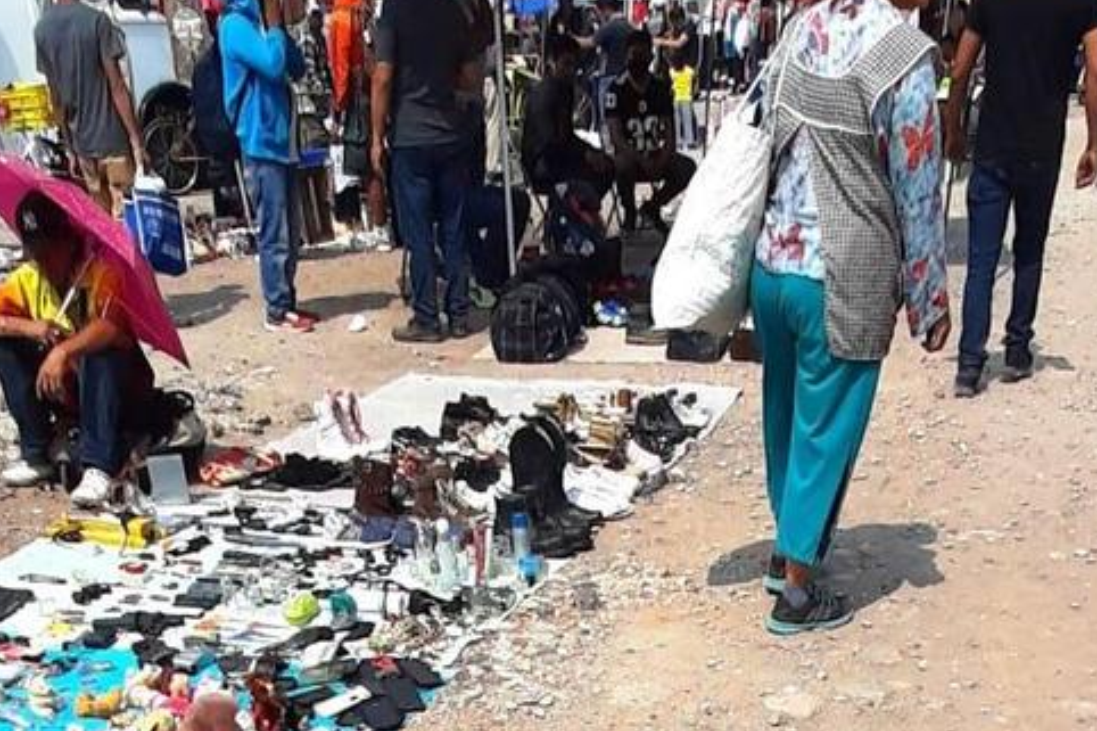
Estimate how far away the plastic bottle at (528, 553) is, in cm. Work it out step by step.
Edge pixels: (517, 511), (533, 586)
True size: about 27.1 cm
Size in pixels = sqrt((533 - 517)^2 + (586 - 511)^2) = 77 px
Focal length: about 1100 px
Depth = focal length * true size / size in pixels = 1100 * 27.1 / 77 = 387.1 cm
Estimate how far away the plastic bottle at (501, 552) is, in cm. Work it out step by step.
Edge pixels: (505, 521), (505, 585)
True size: about 22.8 cm
Size in pixels = 585 - 521 = 64 px
Depth = focal length * true size / size in pixels = 1100 * 22.8 / 64 = 391.9 cm
